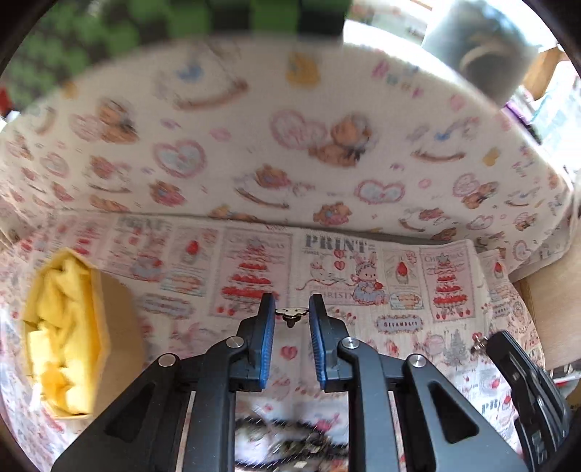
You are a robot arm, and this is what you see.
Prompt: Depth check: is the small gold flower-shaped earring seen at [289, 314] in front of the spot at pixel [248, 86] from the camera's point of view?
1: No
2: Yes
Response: 1

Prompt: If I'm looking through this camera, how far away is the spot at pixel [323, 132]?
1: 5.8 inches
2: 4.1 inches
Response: 2

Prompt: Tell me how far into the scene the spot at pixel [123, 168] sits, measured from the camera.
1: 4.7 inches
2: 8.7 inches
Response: 1

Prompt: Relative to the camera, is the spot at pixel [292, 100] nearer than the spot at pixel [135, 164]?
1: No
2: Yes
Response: 2

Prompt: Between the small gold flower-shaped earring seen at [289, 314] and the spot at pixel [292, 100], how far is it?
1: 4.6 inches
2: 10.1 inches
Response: 1

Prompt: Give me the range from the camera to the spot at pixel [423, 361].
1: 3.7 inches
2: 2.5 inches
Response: 2

